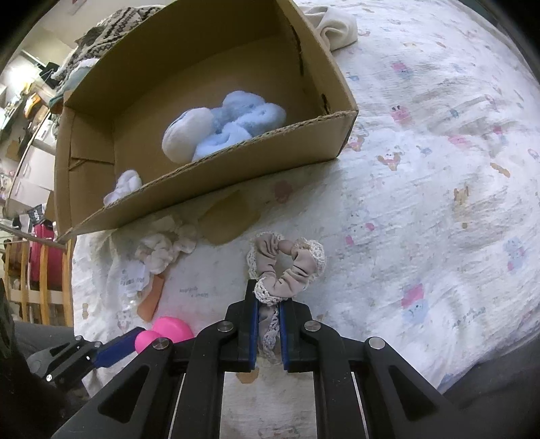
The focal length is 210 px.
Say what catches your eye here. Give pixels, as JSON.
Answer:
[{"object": "limp beige scrunchie", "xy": [287, 267]}, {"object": "cardboard box", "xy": [215, 185]}]

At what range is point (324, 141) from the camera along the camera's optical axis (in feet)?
0.348

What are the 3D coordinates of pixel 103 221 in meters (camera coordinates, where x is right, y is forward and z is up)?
(-0.147, 0.142, 0.012)

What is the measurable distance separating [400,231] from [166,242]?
180 mm

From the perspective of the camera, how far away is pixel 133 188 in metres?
0.201

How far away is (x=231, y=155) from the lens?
0.095 m

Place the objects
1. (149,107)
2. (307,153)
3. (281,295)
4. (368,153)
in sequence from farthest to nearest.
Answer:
(149,107) > (368,153) > (307,153) > (281,295)

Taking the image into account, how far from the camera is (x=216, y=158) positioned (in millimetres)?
91

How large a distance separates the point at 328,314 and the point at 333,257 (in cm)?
3.7

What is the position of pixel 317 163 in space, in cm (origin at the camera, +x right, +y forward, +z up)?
(3.9, 15.8, 5.7)

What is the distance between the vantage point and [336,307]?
0.121m

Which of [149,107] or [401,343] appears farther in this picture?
[149,107]

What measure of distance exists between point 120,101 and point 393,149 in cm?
33.6

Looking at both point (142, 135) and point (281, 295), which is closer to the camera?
point (281, 295)

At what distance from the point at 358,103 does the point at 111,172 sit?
321 millimetres

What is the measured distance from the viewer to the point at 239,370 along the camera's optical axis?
66 mm

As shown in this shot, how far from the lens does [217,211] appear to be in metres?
0.172

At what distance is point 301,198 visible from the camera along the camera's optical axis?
0.151 metres
